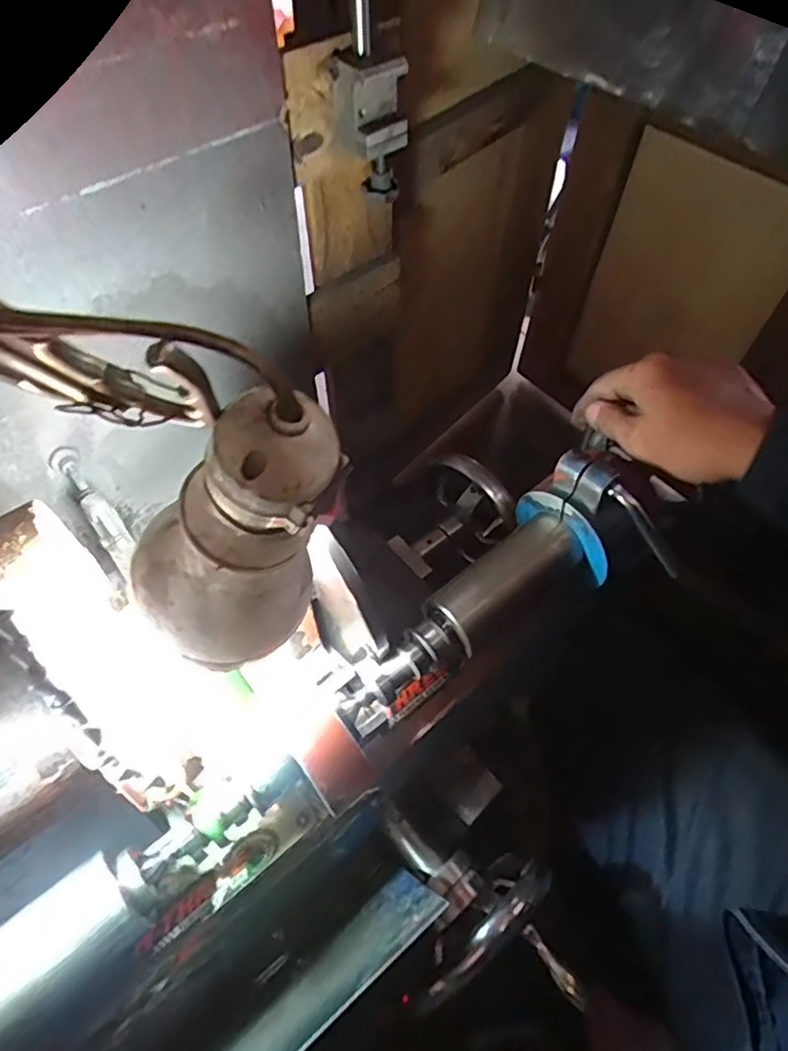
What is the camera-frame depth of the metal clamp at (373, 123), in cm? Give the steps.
Opposite edges: (369, 57), (369, 194)
Actual span across the line of sight ≈ 12.0 cm
Apparent span = 194 - 57 = 137 px
Focal length ≈ 610 px
Distance = focal length · actual span / apparent span = 610 · 12.0 / 137 = 53.4 cm
